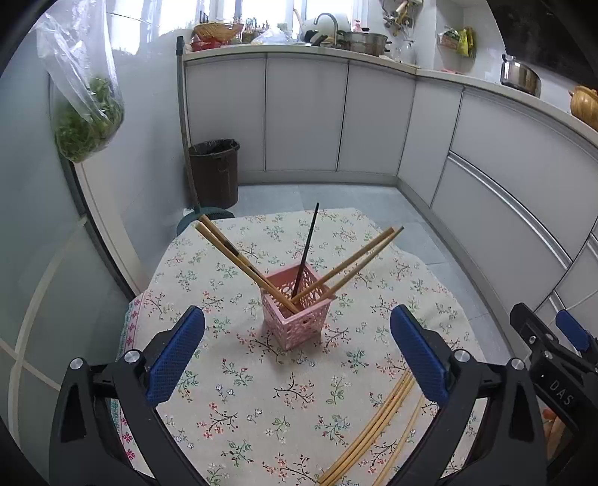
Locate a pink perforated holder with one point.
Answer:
(297, 312)

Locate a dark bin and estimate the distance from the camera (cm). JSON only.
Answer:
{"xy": [215, 172], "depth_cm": 91.7}

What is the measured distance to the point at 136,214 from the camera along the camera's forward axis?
0.577 metres

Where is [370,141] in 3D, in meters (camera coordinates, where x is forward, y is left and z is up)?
(1.159, -0.405, 0.580)

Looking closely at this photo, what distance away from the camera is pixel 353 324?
0.358 metres

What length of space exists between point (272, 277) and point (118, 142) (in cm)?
57.4

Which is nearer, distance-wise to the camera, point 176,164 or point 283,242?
point 283,242

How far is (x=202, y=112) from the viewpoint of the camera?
0.941m

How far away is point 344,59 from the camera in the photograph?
84.1cm

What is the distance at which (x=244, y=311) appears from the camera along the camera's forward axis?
36.2cm

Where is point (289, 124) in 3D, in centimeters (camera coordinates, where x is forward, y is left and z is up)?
(105.7, 4.6, 60.9)

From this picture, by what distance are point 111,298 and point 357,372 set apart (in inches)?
18.05

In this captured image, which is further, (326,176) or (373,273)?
(326,176)

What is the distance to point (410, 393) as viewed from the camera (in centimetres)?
25.9

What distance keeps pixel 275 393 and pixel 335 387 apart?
0.083 m

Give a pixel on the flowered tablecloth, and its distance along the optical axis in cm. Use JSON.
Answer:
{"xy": [262, 408], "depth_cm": 24.7}

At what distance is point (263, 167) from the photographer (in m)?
1.203

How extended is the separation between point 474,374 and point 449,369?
10mm

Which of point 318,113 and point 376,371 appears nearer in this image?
point 376,371

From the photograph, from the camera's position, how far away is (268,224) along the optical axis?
52.9 centimetres
